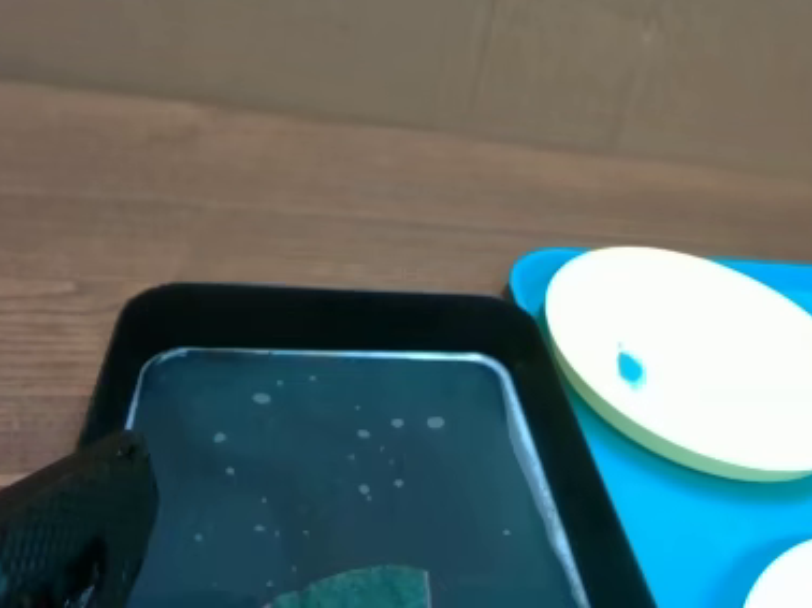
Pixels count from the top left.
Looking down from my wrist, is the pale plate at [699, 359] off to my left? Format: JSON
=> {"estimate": false}
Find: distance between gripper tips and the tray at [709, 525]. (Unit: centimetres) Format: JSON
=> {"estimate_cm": 25.5}
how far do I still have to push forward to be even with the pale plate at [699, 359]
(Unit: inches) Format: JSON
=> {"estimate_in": 10.3}
